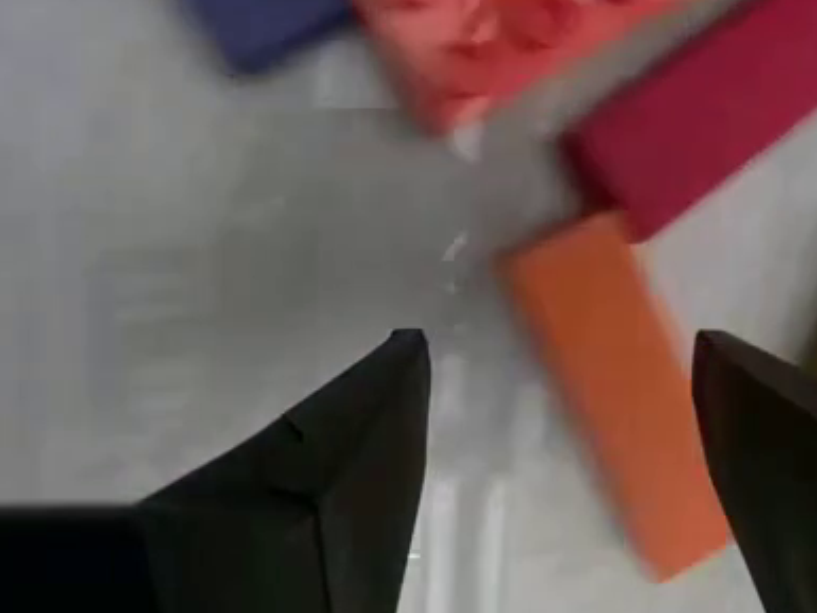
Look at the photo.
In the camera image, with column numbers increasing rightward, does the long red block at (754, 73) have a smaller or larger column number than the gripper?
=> Larger.
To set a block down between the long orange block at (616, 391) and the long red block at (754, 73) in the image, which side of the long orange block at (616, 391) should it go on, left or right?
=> Right.
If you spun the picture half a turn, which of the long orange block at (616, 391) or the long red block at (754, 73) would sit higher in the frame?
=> The long orange block.
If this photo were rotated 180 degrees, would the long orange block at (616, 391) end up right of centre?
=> No.
